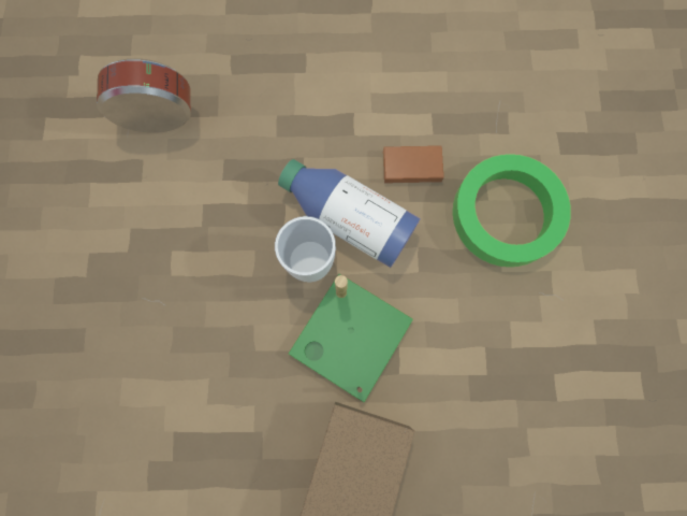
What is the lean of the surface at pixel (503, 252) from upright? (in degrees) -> 90°
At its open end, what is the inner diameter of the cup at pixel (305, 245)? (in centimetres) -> 4.7 centimetres
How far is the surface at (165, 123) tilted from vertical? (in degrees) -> 0°
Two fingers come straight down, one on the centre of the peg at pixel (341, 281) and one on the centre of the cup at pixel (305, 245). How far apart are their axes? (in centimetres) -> 4.4 centimetres
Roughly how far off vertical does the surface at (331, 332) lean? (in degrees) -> 90°
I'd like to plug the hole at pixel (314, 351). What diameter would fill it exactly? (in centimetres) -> 1.8 centimetres
